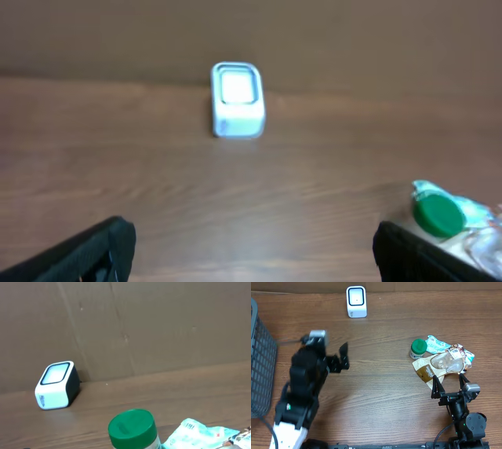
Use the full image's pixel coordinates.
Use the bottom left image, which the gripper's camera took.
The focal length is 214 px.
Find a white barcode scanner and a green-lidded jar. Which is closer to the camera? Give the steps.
White barcode scanner: at (57, 385), depth ≈ 54.7 cm
Green-lidded jar: at (132, 442), depth ≈ 27.0 cm
Depths: 27.0 < 54.7
Closer to the camera: green-lidded jar
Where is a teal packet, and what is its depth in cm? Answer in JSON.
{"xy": [199, 439], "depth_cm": 32.6}
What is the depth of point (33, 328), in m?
0.64
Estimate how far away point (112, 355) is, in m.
0.64
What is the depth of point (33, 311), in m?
0.61
